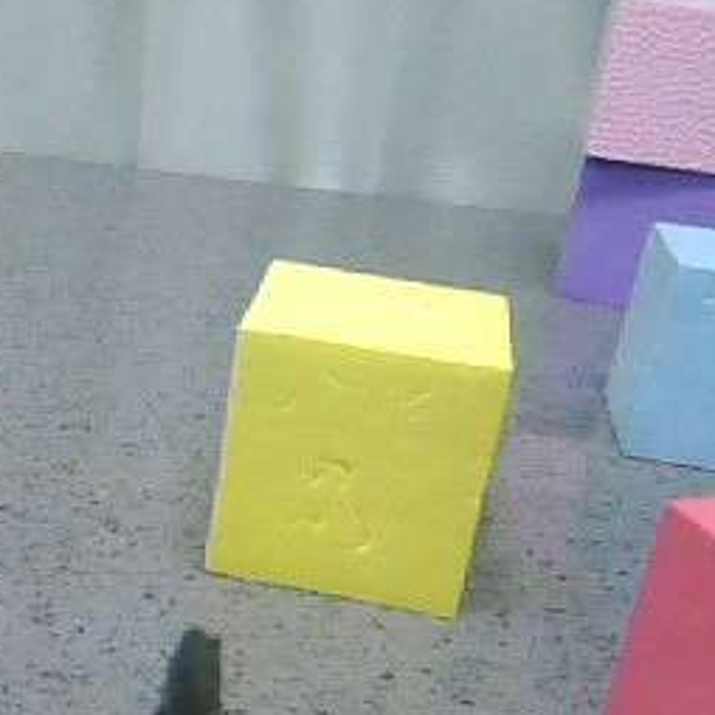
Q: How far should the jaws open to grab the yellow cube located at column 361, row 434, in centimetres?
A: 5.9 centimetres.
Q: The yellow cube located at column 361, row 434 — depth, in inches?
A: 12.0 inches.
